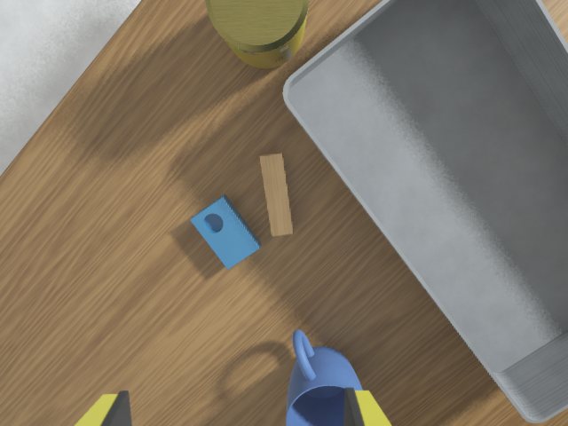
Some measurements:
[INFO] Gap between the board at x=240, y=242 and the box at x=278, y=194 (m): 0.015 meters
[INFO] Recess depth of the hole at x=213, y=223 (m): 0.010 meters
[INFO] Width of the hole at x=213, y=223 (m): 0.020 meters
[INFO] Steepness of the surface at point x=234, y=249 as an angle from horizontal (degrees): 0 deg
